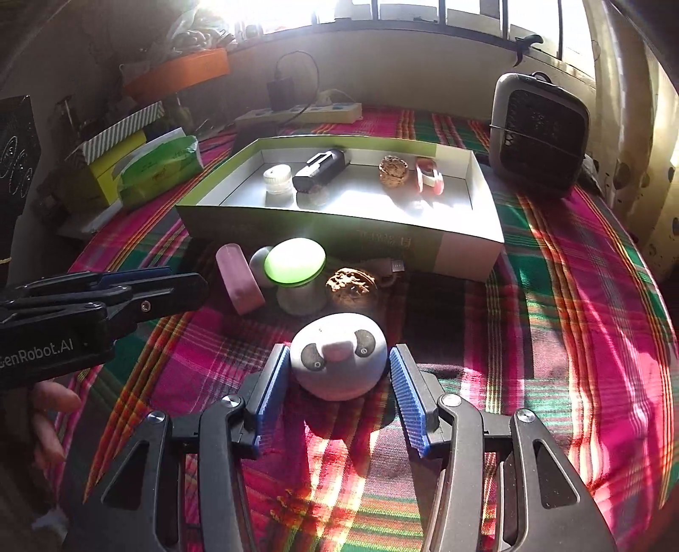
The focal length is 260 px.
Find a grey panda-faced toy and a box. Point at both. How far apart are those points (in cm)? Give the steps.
Grey panda-faced toy: at (338, 355), depth ≈ 10.7 cm
Box: at (451, 234), depth ≈ 13.2 cm
Difference in the image plane ≈ 8.4 cm
Depth difference = 13.2 - 10.7 = 2.5 cm
Straight-line distance = sqrt(difference in the image plane^2 + depth difference^2) = sqrt(8.4^2 + 2.5^2) = 8.8 cm
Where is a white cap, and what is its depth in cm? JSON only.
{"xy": [276, 177], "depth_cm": 22.4}
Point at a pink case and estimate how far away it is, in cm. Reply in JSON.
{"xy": [244, 292], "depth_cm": 13.9}
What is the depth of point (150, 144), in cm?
25.2
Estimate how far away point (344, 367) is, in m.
0.107
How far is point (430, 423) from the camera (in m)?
0.070
